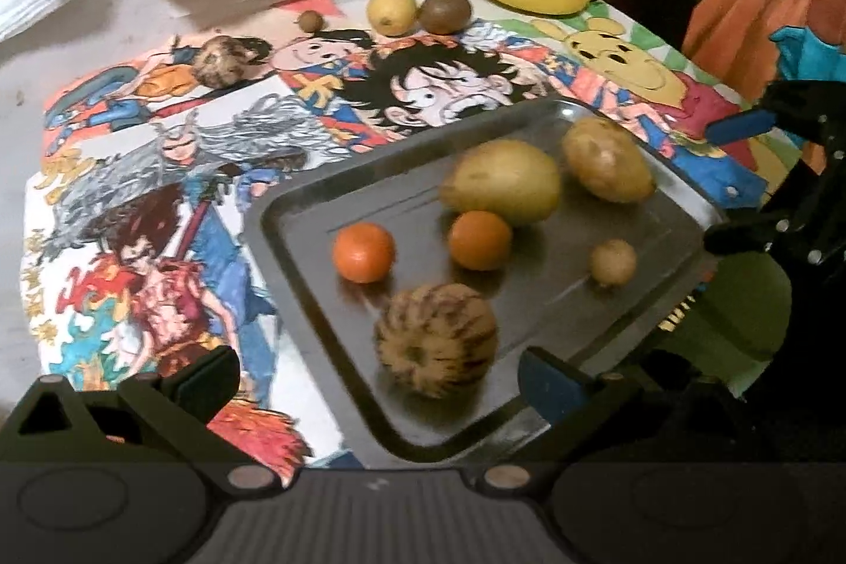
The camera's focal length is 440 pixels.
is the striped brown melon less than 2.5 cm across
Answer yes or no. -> no
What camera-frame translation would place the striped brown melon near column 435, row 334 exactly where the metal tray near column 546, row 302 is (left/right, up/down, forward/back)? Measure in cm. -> 7.3 cm to the right / 0.2 cm up / 6.6 cm forward
